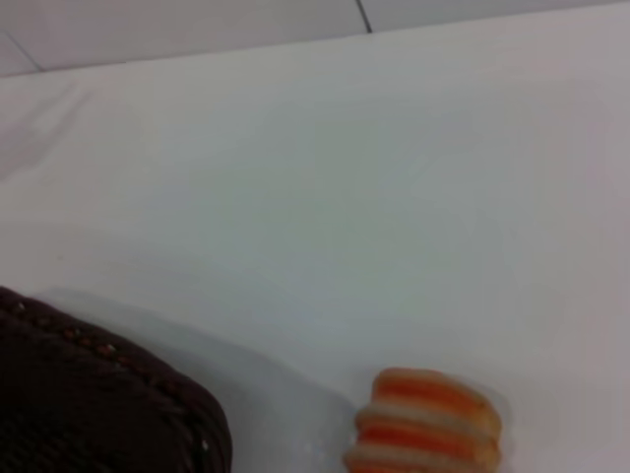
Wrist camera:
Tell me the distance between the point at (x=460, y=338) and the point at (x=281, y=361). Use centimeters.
About 9.4 cm, straight-line.
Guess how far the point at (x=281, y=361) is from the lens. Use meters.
The point at (x=281, y=361) sits about 0.313 m away.
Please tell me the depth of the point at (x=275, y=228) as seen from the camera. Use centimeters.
Roughly 37.3 cm from the viewpoint.
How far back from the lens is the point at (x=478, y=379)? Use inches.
I'd say 10.5 in.
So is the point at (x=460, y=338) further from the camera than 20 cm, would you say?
yes
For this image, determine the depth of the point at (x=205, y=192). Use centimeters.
The camera is 42.1 cm from the point at (x=205, y=192).
